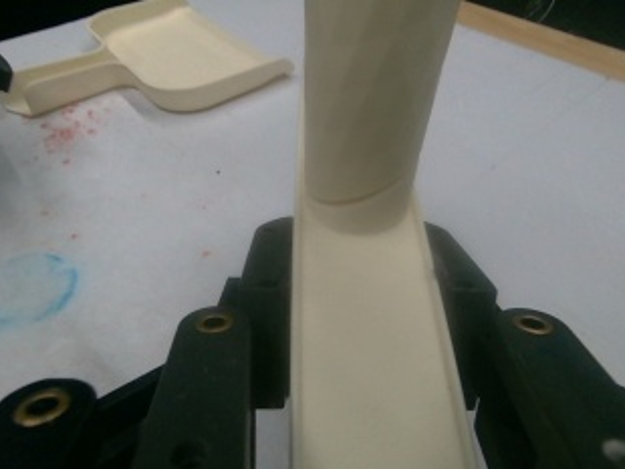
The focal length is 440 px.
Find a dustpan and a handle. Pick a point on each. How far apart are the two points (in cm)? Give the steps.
Dustpan: at (168, 55), depth ~ 35.9 cm
Handle: at (53, 85), depth ~ 29.9 cm
Offset in the image plane ~ 7.5 cm
Depth offset = 35.9 - 29.9 = 6.0 cm
Total distance = sqrt(offset in the image plane**2 + depth offset**2) = sqrt(7.5**2 + 6.0**2) = 9.6 cm
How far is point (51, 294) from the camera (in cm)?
20.2
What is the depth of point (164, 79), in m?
0.332
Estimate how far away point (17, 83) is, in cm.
30.1
